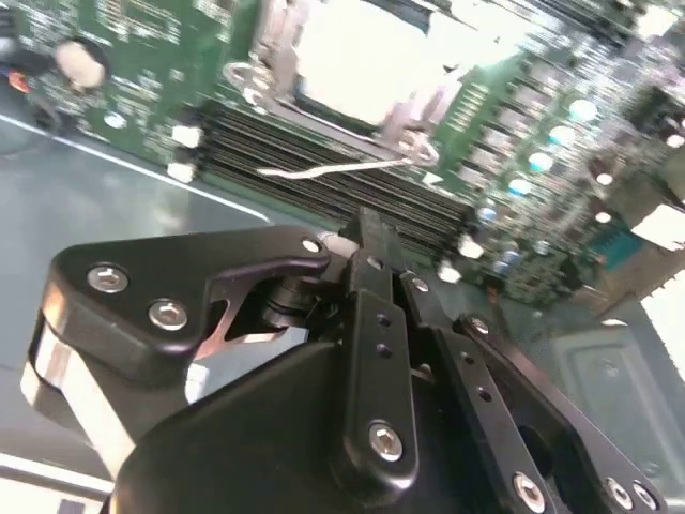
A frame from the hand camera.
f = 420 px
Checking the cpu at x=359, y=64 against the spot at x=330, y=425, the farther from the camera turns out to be the cpu at x=359, y=64.
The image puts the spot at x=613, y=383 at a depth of 179 mm.
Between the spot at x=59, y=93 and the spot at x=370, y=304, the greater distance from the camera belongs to the spot at x=59, y=93.
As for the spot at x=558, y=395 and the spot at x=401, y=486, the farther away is the spot at x=558, y=395.
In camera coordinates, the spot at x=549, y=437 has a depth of 93 mm.
